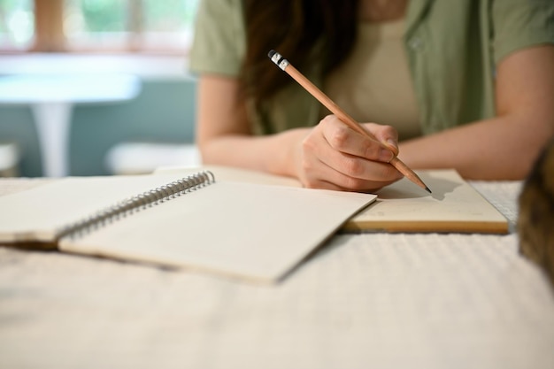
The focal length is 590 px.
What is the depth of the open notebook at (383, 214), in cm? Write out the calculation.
Endpoints: (155, 172), (459, 177)
True span ≈ 26.8 cm
Apparent span = √((459 - 155)² + (177 - 172)²) = 304 px
Depth = focal length · true span / apparent span = 590 · 26.8 / 304 = 52.0 cm
